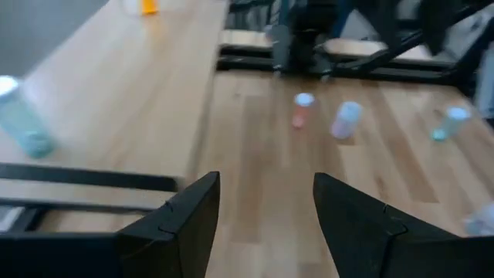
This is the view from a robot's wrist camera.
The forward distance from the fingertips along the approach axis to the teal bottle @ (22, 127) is 2.9 inches.
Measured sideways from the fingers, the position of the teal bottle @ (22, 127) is 6.8 inches to the left.
